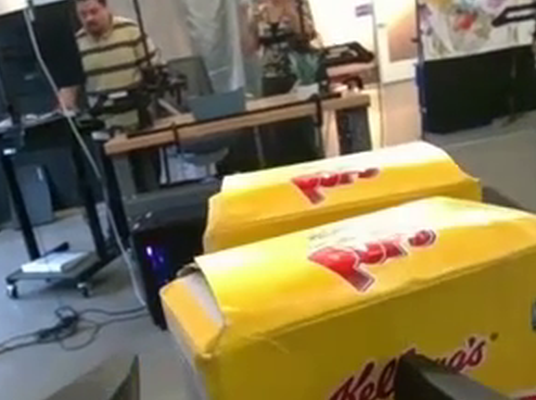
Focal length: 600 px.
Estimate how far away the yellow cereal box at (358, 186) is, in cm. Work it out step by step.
Actual size ≈ 7.0 cm
Endpoints: (208, 216), (459, 166)
Size in the image = √((459 - 208)² + (216 - 166)²) = 256 px
Depth = focal length · actual size / size in the image = 600 · 7.0 / 256 = 16.4 cm
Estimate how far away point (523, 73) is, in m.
4.379
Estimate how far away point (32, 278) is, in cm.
369.1
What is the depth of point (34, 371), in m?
2.700
